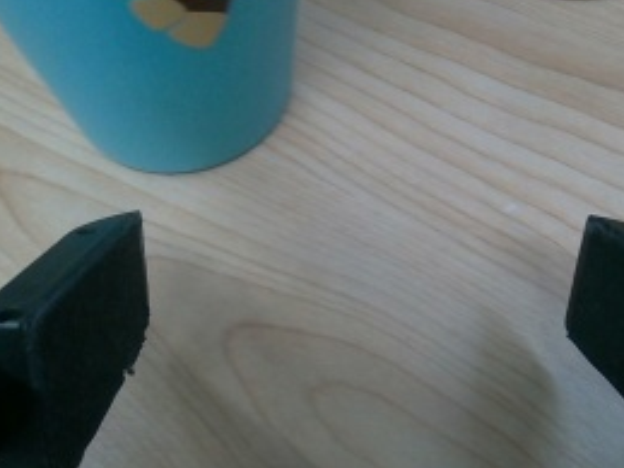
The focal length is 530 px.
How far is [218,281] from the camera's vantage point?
11.8 cm

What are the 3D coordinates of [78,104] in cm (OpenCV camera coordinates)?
(-5.0, -2.8, 11.0)

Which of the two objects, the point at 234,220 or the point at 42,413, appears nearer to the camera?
the point at 42,413

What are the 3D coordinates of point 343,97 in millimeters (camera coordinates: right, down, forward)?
(9, -38, 144)

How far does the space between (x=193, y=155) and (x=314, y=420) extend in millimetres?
66

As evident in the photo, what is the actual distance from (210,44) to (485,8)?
0.105 metres

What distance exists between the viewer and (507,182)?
13.1 centimetres

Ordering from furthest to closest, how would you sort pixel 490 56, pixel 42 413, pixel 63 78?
pixel 490 56 → pixel 63 78 → pixel 42 413

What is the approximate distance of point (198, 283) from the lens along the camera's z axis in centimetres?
11.8

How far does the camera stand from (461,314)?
114 mm

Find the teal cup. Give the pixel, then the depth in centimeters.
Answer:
(157, 39), 9.1 centimeters

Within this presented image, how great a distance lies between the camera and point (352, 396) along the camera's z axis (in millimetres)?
106

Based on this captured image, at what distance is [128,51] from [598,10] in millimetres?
146

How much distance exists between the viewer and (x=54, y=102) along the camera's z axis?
0.473 ft

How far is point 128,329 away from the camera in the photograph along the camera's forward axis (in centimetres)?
8.3

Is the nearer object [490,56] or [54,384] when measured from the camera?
[54,384]

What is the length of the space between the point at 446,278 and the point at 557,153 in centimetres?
4.8

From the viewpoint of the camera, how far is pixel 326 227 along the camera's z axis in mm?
125
